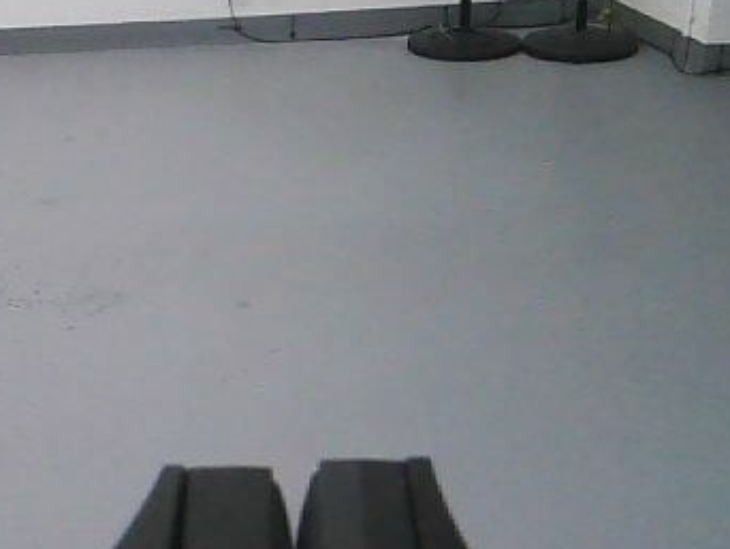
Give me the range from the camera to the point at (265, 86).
I'd say 323.1cm.
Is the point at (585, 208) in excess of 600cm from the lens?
No
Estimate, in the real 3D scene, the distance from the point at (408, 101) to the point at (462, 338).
About 135.3cm, straight-line.
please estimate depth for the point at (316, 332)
It's roughly 191.1cm from the lens.
